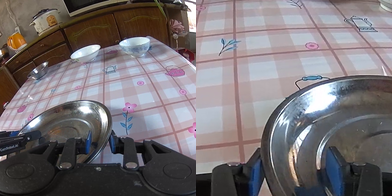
depth at the glossy plastic checked cloth near column 268, row 60	30.3 cm
depth at point column 226, row 68	28.9 cm
depth at point column 257, row 71	28.7 cm
